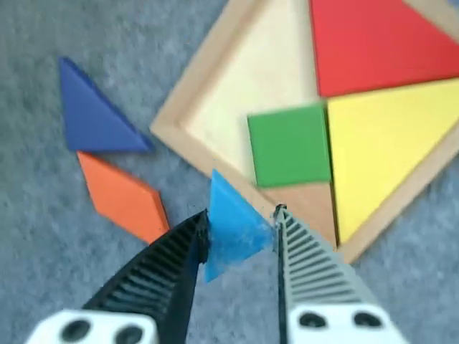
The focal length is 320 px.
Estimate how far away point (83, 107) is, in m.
0.17
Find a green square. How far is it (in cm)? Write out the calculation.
Pixel: (290, 145)
Edge pixels: (252, 149), (328, 141)
Apparent span = √((328 - 252)² + (149 - 141)²) = 76 px
True span ≈ 3.6 cm
Distance from the camera = focal length · true span / apparent span = 320 · 3.6 / 76 = 15.2 cm
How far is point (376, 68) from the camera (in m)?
0.14
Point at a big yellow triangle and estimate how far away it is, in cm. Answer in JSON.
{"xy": [391, 139], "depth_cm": 14.5}
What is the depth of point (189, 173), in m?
0.17
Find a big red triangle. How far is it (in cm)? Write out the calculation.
Pixel: (374, 43)
Edge pixels: (315, 48), (450, 35)
Apparent span = √((450 - 315)² + (48 - 35)²) = 136 px
True span ≈ 5.5 cm
Distance from the camera = focal length · true span / apparent span = 320 · 5.5 / 136 = 12.9 cm
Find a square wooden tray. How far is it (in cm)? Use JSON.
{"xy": [195, 73], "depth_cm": 15.6}
